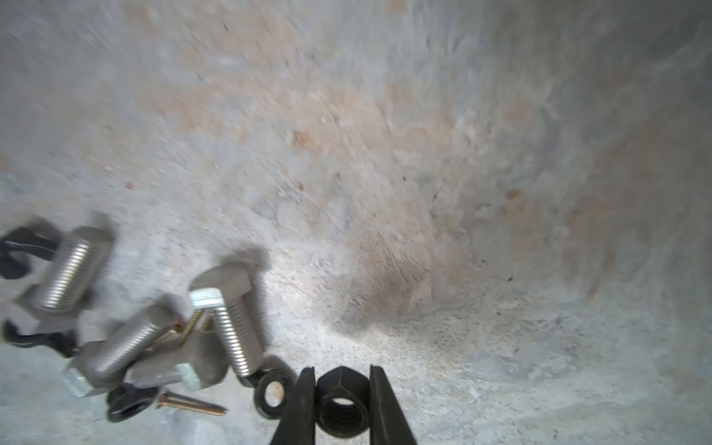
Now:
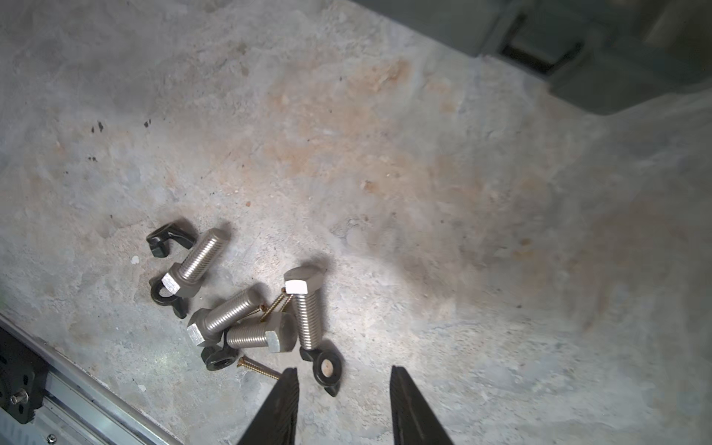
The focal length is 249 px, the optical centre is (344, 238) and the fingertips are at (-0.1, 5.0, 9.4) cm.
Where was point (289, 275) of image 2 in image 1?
[197, 282]
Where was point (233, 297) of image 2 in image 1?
[132, 321]
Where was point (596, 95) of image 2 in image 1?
out of view
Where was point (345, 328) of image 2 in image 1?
[294, 337]
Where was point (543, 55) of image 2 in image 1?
out of view
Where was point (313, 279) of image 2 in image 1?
[231, 283]
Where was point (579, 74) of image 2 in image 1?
out of view
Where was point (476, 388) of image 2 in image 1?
[463, 385]
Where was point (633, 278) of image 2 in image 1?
[645, 223]
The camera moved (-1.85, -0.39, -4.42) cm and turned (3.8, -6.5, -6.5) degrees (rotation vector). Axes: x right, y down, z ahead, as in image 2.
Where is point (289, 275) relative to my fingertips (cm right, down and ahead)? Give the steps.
Match in image 1: (197, 282)
Lens distortion: small
With the camera's turn undone = (197, 282) rotated by (-3.8, 6.5, 6.5) degrees = (227, 281)
Disparity in x = 227 - 289 = -62 px
Pixels from centre = 227 - 344 = -117 px
Depth = (focal length · move right - pixels from centre · move ahead) / disparity = (249 · (-1.85) - (-117) · (-4.42)) / (-62) = (-460.65 - 517.14) / (-62) = -977.79 / (-62) = 15.8 cm
Right of the camera = (x - centre x) · depth / focal length = (289 - 344) · 15.8 / 249 = -3.5 cm
Down from the camera = (y - centre y) · depth / focal length = (275 - 238) · 15.8 / 249 = 2.3 cm
From the fingertips = (right, down, depth) - fingertips = (-3.5, 2.3, 15.8) - (-0.1, 5.0, 9.4) = (-3.4, -2.7, 6.4) cm
Would closing now pinch that exact spot? no
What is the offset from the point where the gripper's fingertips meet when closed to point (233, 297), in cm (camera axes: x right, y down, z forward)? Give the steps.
Match in image 1: (132, 321)
Lens distortion: small
With the camera's turn undone = (132, 321) rotated by (-3.8, 6.5, 6.5) degrees = (165, 310)
Disparity in x = 165 - 233 = -68 px
Pixels from centre = 165 - 344 = -179 px
Depth = (focal length · move right - pixels from centre · move ahead) / disparity = (249 · (-1.85) - (-179) · (-4.42)) / (-68) = (-460.65 - 791.18) / (-68) = -1251.83 / (-68) = 18.4 cm
Right of the camera ≈ -8.2 cm
Down from the camera ≈ 4.0 cm
From the fingertips = (right, down, depth) - fingertips = (-8.2, 4.0, 18.4) - (-0.1, 5.0, 9.4) = (-8.1, -1.0, 9.0) cm
Would closing now pinch that exact spot? no
